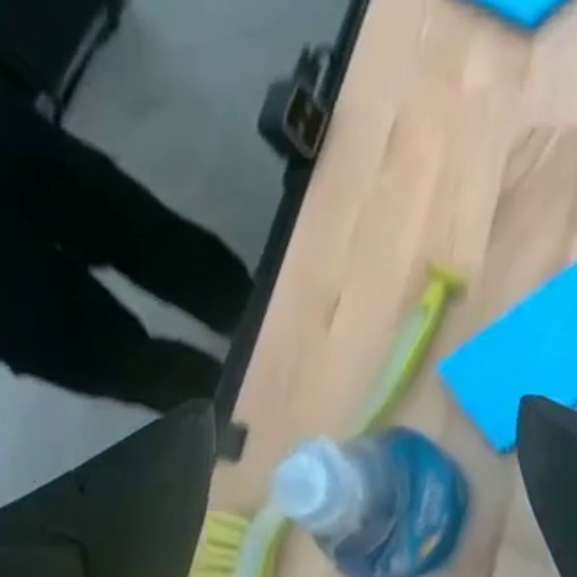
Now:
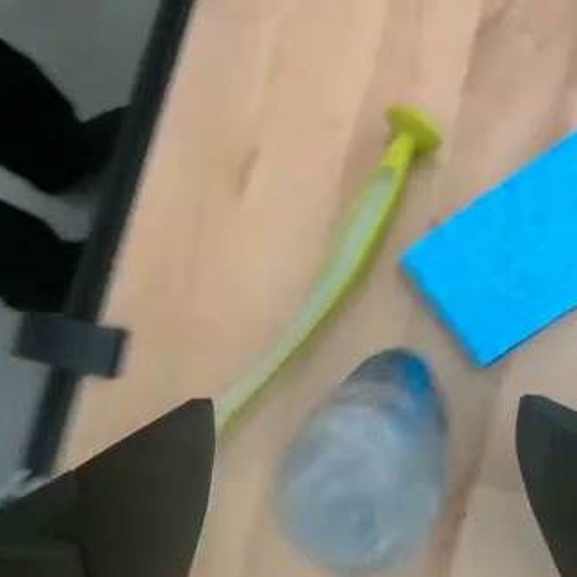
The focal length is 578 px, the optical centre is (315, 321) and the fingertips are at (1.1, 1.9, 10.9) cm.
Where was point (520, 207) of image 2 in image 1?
[526, 327]
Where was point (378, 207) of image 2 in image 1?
[417, 332]
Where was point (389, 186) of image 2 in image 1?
[425, 317]
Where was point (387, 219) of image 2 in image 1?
[426, 341]
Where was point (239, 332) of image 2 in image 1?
[323, 426]
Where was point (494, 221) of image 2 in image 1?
[507, 338]
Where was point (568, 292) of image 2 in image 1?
[565, 393]
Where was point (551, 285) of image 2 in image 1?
[552, 384]
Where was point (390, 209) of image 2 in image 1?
[428, 333]
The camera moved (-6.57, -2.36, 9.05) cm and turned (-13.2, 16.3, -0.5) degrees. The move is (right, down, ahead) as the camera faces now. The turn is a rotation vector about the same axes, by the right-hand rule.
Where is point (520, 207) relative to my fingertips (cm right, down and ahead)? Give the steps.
In image 1: (526, 327)
Lens distortion: small
Without the rotation = (526, 327) rotated by (13.2, -16.3, 0.5) degrees = (356, 196)
Parallax in x = 356 - 520 = -164 px
Pixels from centre = 356 - 315 = 41 px
Depth = (focal length * move right - pixels from centre * move ahead) / parallax = (578 * (-6.57) - 41 * 9.05) / (-164) = (-3797.46 - 371.05) / (-164) = -4168.51 / (-164) = 25.4 cm
Right of the camera = (x - centre x) * depth / focal length = (520 - 315) * 25.4 / 578 = 9.0 cm
Down from the camera = (y - centre y) * depth / focal length = (207 - 321) * 25.4 / 578 = -5.0 cm
From the fingertips = (right, down, depth) - fingertips = (9.0, -5.0, 25.4) - (1.1, 1.9, 10.9) = (7.9, -6.9, 14.5) cm
Between the fingers? no
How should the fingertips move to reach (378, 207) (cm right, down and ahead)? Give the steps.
In image 1: (417, 332)
Lens distortion: small
Without the rotation = (417, 332) rotated by (13.2, -16.3, 0.5) degrees = (251, 197)
Parallax in x = 251 - 378 = -127 px
Pixels from centre = 251 - 315 = -64 px
Depth = (focal length * move right - pixels from centre * move ahead) / parallax = (578 * (-6.57) - (-64) * 9.05) / (-127) = (-3797.46 - (-579.2)) / (-127) = -3218.26 / (-127) = 25.3 cm
Right of the camera = (x - centre x) * depth / focal length = (378 - 315) * 25.3 / 578 = 2.8 cm
Down from the camera = (y - centre y) * depth / focal length = (207 - 321) * 25.3 / 578 = -5.0 cm
From the fingertips = (right, down, depth) - fingertips = (2.8, -5.0, 25.3) - (1.1, 1.9, 10.9) = (1.7, -6.9, 14.4) cm
Between the fingers? no
